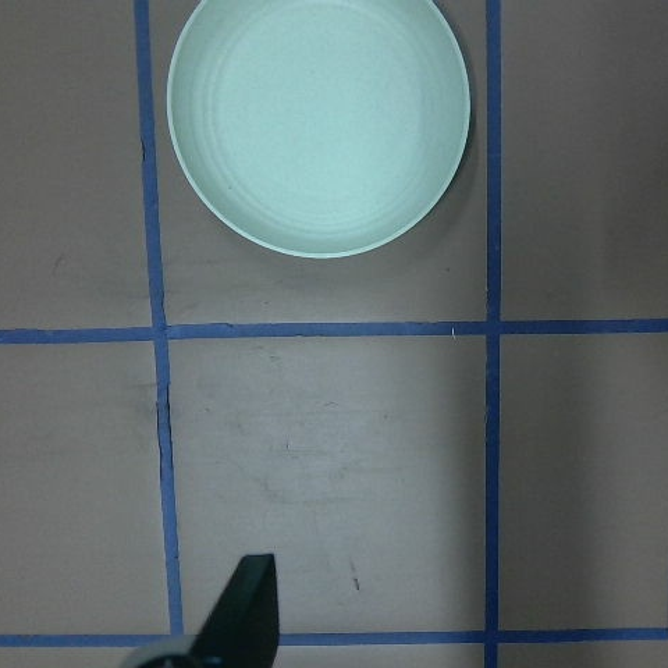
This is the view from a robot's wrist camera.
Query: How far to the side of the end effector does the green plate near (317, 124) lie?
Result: Something like 8.4 cm left.
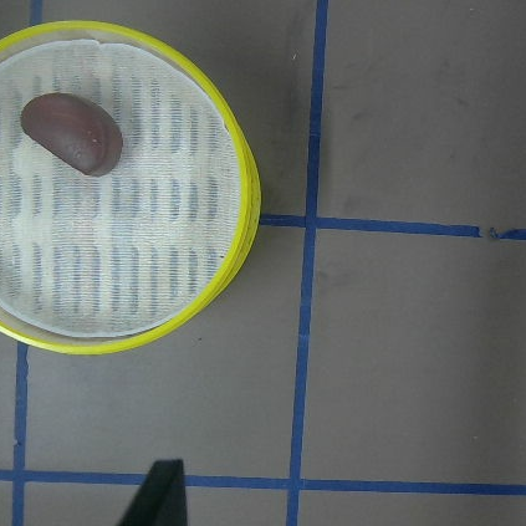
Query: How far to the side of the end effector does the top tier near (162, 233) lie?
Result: Something like 12.3 cm left.
